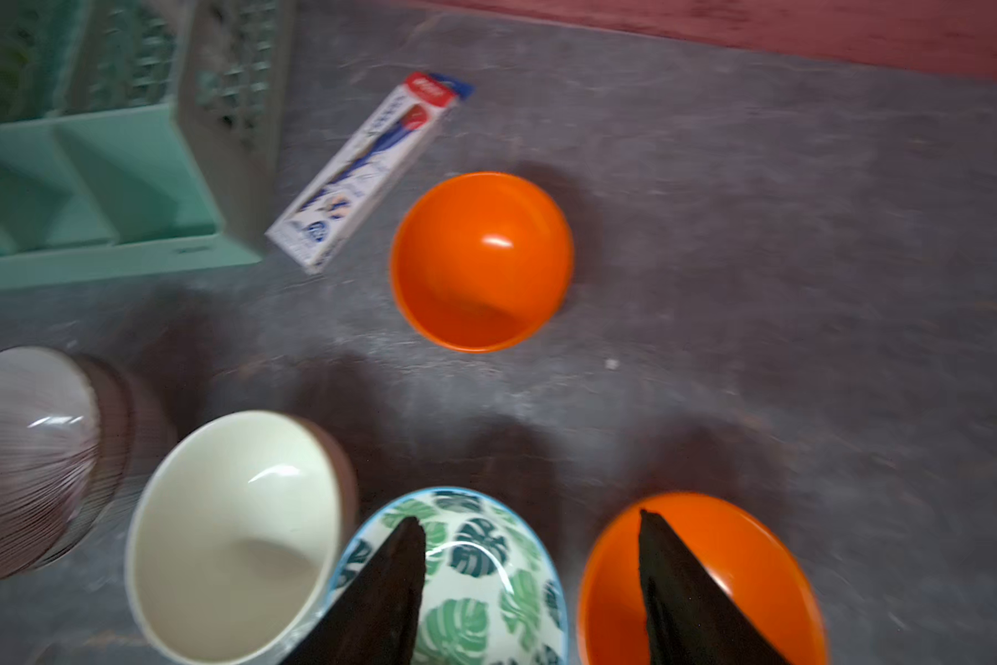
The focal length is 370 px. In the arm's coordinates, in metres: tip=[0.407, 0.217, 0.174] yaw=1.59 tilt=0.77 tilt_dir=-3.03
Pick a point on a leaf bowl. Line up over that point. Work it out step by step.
Leaf bowl: at (493, 601)
Going straight down, the gripper lands at: (549, 485)
Gap right in the picture ≈ -0.034 m
Gap up in the picture ≈ -0.060 m
Picture right, in the arm's axes = (cos(yaw), sin(yaw)) = (cos(1.59), sin(1.59)) = (-0.019, 1.000)
Picture up, in the arm's axes = (-sin(yaw), cos(yaw)) = (-1.000, -0.019)
Move = gap right · picture right + gap up · picture up = -0.034 · (-0.019, 1.000) + (-0.060) · (-1.000, -0.019) = (0.061, -0.033) m
Goal = tip + move = (0.407, 0.217) + (0.061, -0.033) = (0.468, 0.184) m
Length of the move = √(0.061² + (-0.033)²) = 0.069 m
Lined up already (within 0.02 m)? 0.069 ≥ 0.02, so no
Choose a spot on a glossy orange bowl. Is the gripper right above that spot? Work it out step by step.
Glossy orange bowl: at (482, 250)
Going straight down, the gripper lands at: (549, 485)
Gap right in the picture ≈ -0.047 m
Gap up in the picture ≈ 0.150 m
Picture right, in the arm's axes = (cos(yaw), sin(yaw)) = (cos(1.59), sin(1.59)) = (-0.019, 1.000)
Picture up, in the arm's axes = (-sin(yaw), cos(yaw)) = (-1.000, -0.019)
Move = gap right · picture right + gap up · picture up = -0.047 · (-0.019, 1.000) + 0.150 · (-1.000, -0.019) = (-0.149, -0.050) m
Goal = tip + move = (0.407, 0.217) + (-0.149, -0.050) = (0.258, 0.167) m
Length of the move = √((-0.149)² + (-0.050)²) = 0.157 m
Lined up (within 0.02 m)? 0.157 ≥ 0.02, so no
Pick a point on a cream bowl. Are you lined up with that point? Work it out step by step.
Cream bowl: at (241, 527)
Going straight down, the gripper lands at: (549, 485)
Gap right in the picture ≈ -0.186 m
Gap up in the picture ≈ -0.023 m
Picture right, in the arm's axes = (cos(yaw), sin(yaw)) = (cos(1.59), sin(1.59)) = (-0.019, 1.000)
Picture up, in the arm's axes = (-sin(yaw), cos(yaw)) = (-1.000, -0.019)
Move = gap right · picture right + gap up · picture up = -0.186 · (-0.019, 1.000) + (-0.023) · (-1.000, -0.019) = (0.027, -0.186) m
Goal = tip + move = (0.407, 0.217) + (0.027, -0.186) = (0.434, 0.031) m
Length of the move = √(0.027² + (-0.186)²) = 0.188 m
Lined up (within 0.02 m)? 0.188 ≥ 0.02, so no
